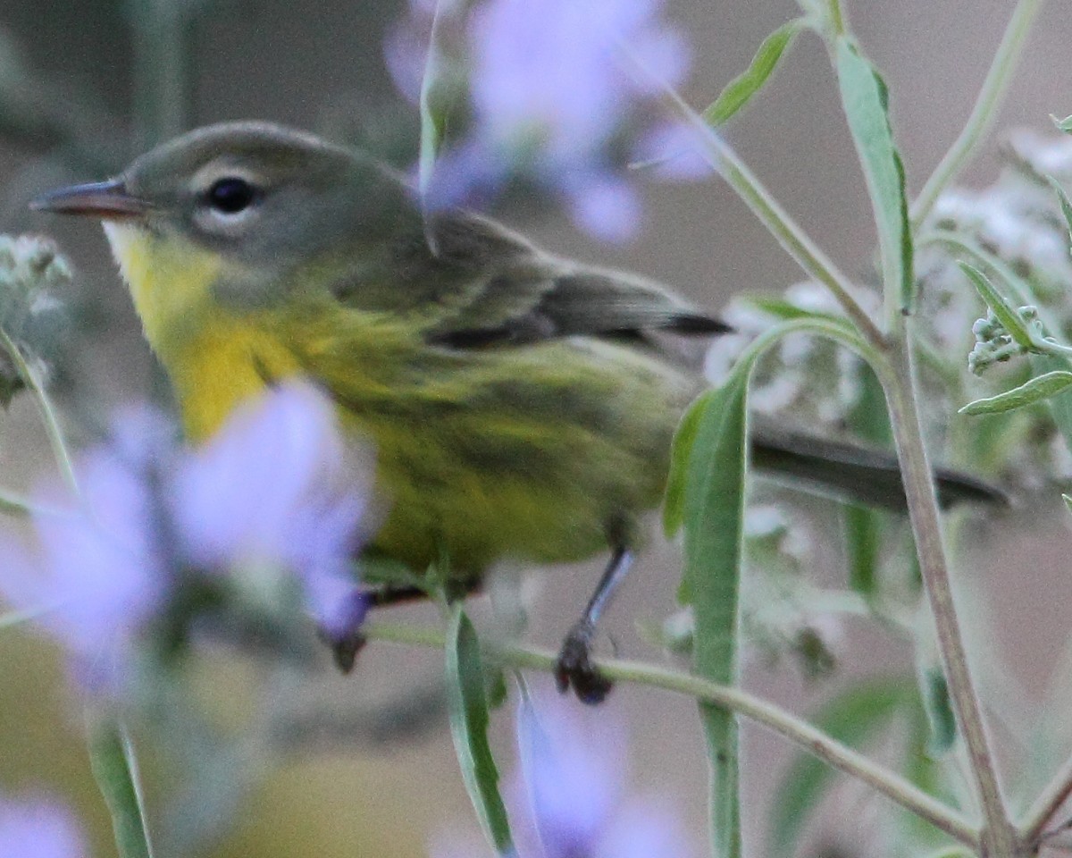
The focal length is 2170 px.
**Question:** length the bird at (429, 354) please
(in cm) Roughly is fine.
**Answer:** 14cm, roughly.

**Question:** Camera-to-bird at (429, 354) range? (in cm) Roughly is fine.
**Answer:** Estimated at 30cm.

